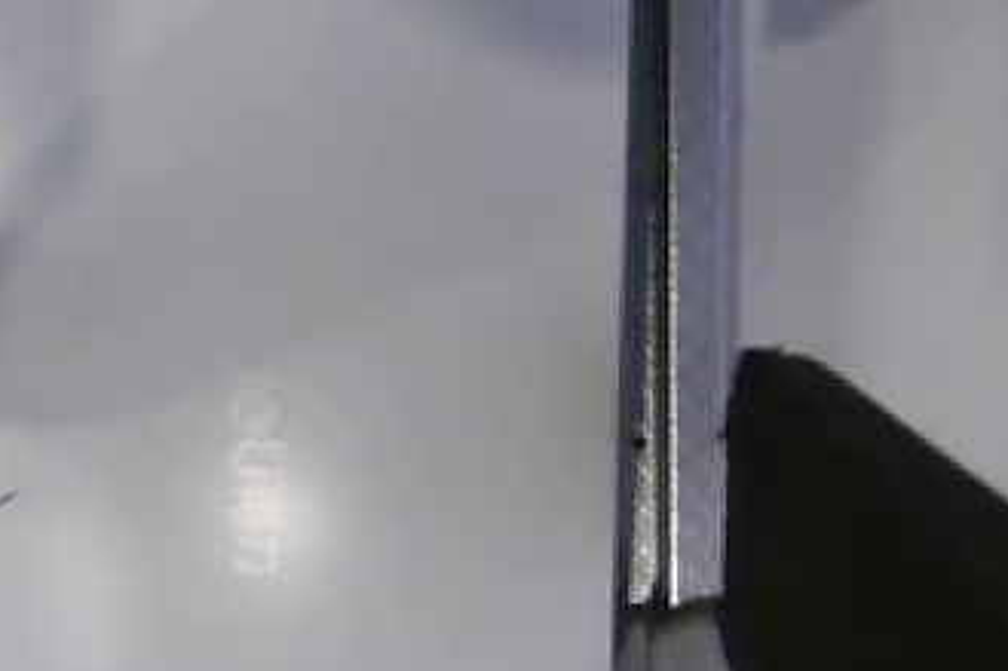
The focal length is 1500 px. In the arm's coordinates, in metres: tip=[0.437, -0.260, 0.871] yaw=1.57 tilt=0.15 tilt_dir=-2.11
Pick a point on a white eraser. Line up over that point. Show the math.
White eraser: pixel (289, 289)
Where the gripper would land: (321, 253)
Gap right in the image ≈ -0.003 m
Gap up in the image ≈ -0.004 m
Image right, in the arm's axes = (cos(yaw), sin(yaw)) = (cos(1.57), sin(1.57)) = (0.001, 1.000)
Image up, in the arm's axes = (-sin(yaw), cos(yaw)) = (-1.000, 0.001)
Move = gap right × image right + gap up × image up = -0.003 × (0.001, 1.000) + (-0.004) × (-1.000, 0.001) = (0.004, -0.003) m
New position = tip + move = (0.437, -0.260) + (0.004, -0.003) = (0.441, -0.263) m
Length of the move = √(0.004² + (-0.003)²) = 0.005 m
Lined up already (within 0.02 m)? 0.005 < 0.02, so yes
